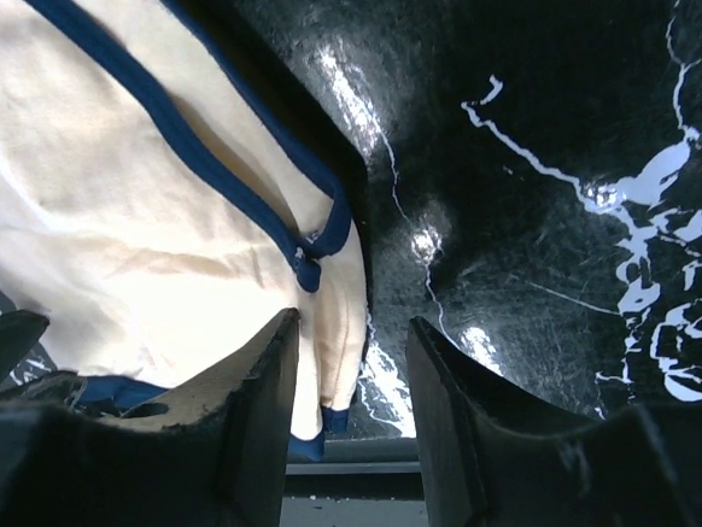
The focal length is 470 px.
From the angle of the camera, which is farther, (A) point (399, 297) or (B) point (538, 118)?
(A) point (399, 297)

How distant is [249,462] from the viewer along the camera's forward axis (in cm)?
8.0

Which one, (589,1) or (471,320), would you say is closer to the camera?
(589,1)

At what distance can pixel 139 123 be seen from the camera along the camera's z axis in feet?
0.449

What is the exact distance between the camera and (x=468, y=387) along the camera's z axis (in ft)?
0.290

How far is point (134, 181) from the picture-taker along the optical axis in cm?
14.3

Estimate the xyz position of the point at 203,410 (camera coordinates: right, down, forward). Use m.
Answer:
(-0.024, 0.024, 0.076)

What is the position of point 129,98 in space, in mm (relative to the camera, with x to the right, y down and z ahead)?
(-63, -47, 134)

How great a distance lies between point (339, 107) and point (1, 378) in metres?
0.189

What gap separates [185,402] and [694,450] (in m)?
0.073

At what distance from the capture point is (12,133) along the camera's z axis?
0.141 metres

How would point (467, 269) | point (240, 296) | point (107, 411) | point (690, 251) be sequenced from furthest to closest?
point (107, 411), point (240, 296), point (467, 269), point (690, 251)

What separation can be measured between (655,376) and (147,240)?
0.167m

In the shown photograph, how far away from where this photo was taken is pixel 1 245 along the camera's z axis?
0.176 meters

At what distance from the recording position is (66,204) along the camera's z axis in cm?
14.8

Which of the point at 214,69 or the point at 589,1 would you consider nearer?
the point at 589,1

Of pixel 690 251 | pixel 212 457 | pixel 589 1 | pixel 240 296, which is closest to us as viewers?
pixel 212 457

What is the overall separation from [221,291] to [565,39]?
0.412 ft

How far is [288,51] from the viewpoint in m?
0.120

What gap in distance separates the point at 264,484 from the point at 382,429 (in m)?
0.113

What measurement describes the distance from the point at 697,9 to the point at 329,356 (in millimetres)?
138

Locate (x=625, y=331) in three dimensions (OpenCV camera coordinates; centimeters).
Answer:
(8.0, 2.0, 13.6)

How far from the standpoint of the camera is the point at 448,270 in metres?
0.143
